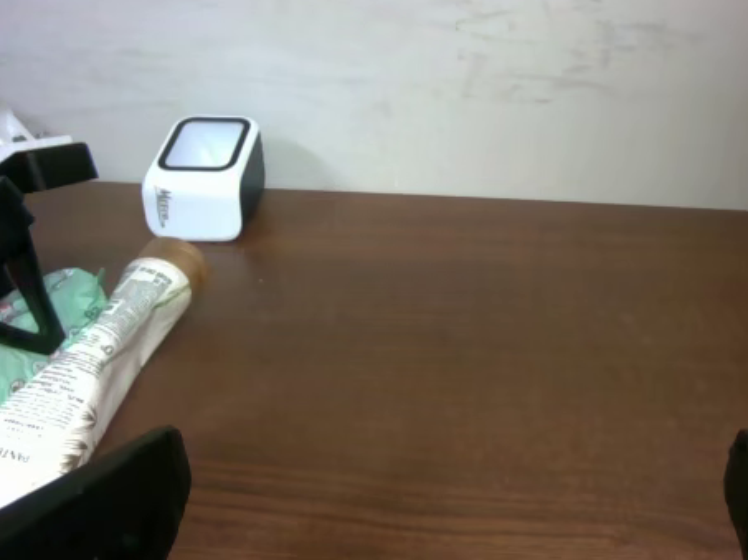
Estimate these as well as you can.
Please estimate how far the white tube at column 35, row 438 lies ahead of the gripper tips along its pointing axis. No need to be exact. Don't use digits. one hundred thirty-one millimetres
